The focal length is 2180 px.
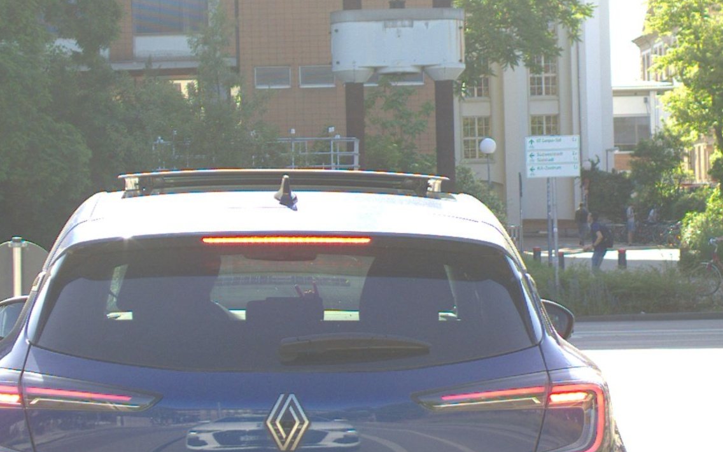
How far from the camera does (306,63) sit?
79.6 m

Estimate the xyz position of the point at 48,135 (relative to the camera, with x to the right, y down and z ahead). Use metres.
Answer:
(-7.64, -2.19, 53.28)

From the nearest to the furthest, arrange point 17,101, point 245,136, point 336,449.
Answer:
point 336,449 → point 245,136 → point 17,101

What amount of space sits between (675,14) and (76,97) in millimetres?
25893

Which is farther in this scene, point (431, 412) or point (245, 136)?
point (245, 136)

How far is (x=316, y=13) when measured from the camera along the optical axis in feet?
261

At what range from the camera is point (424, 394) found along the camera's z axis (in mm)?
4965

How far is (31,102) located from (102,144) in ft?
8.27

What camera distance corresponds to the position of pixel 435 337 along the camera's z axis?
4925 millimetres

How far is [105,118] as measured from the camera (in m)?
62.1

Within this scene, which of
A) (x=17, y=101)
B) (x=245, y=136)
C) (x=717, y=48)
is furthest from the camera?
(x=717, y=48)

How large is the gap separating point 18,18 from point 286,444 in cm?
4948

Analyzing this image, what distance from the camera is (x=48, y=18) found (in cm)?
5380

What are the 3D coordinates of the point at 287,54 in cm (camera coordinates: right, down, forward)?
(-270, -622, 7949)

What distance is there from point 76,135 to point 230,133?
1403 cm

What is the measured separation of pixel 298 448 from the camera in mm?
4763

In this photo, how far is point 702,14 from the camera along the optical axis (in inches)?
3108

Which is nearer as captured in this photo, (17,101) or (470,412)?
(470,412)

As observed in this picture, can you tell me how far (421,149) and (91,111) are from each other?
448 inches

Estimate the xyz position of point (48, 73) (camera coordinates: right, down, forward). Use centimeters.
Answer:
(-759, -367, 5280)

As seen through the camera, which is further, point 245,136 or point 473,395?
point 245,136

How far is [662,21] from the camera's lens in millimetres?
78800

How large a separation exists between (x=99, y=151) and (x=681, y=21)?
31.2 m
